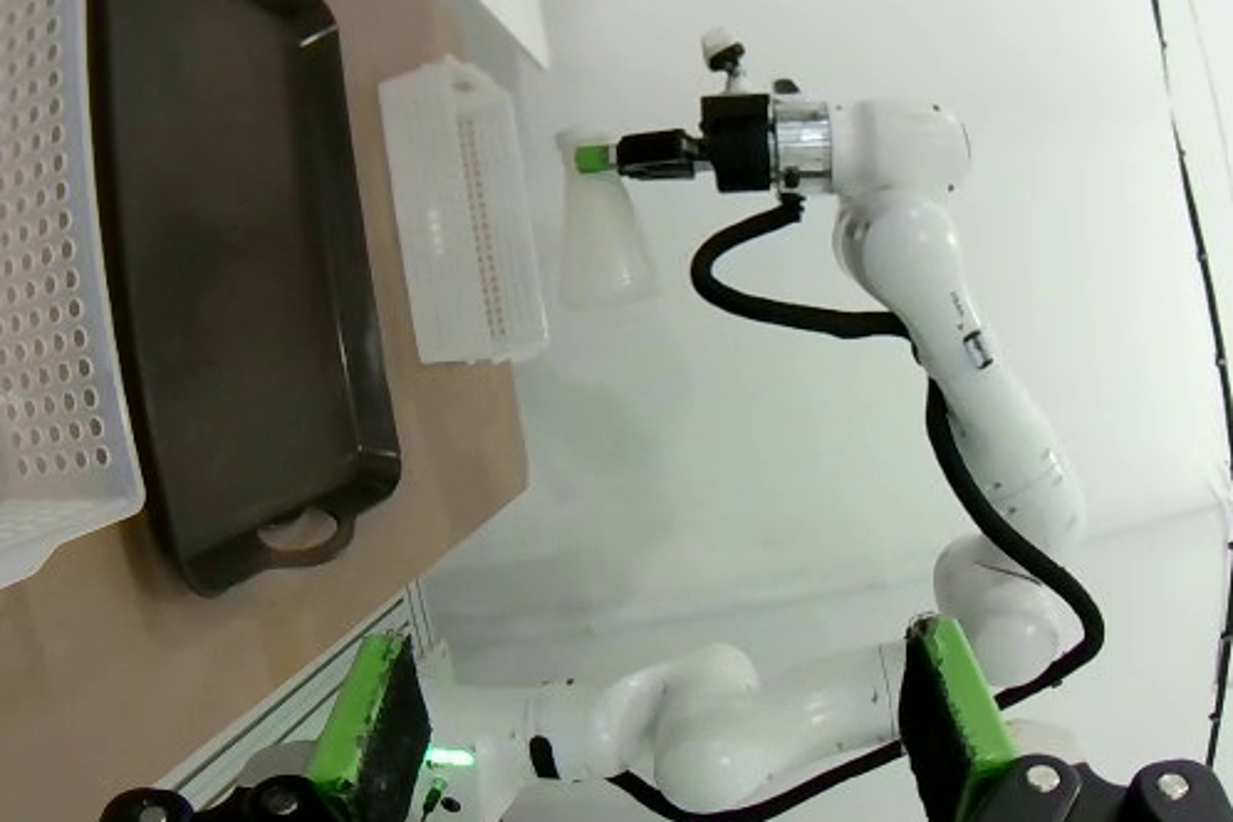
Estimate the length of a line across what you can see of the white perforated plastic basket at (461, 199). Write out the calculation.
Actual size ≈ 27.6 cm
Edges: (440, 62), (485, 360)
Apparent size = √((485 − 440)² + (360 − 62)²) = 301 px
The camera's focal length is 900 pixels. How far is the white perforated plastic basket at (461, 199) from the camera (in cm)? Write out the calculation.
Distance = focal length × actual size ÷ apparent size = 900 × 27.6 ÷ 301 = 82.5 cm
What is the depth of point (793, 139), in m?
0.744
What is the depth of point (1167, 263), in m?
1.577
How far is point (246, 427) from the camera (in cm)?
51.2
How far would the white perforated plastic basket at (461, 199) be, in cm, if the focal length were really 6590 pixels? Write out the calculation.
Distance = focal length × actual size ÷ apparent size = 6590 × 27.6 ÷ 301 = 604.3 cm
